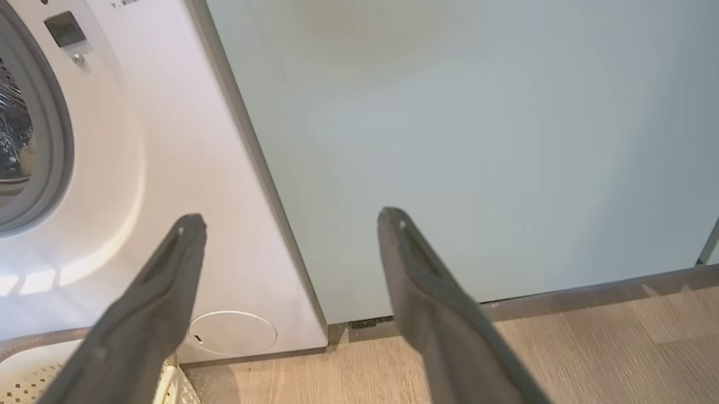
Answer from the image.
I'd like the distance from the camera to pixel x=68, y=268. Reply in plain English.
Pixel x=68, y=268 has a depth from the camera of 42.6 cm.
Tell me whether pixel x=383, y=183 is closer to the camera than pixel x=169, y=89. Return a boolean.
False
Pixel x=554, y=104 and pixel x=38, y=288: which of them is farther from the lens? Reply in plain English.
Between pixel x=554, y=104 and pixel x=38, y=288, the more distant from the lens is pixel x=38, y=288.
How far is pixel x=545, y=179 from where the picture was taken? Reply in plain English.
The distance between the lens and pixel x=545, y=179 is 39.1 cm.
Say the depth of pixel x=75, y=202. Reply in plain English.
The camera is separated from pixel x=75, y=202 by 37.3 cm.
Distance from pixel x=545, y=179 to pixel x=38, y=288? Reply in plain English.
The distance from pixel x=38, y=288 to pixel x=545, y=179 is 54.0 cm.
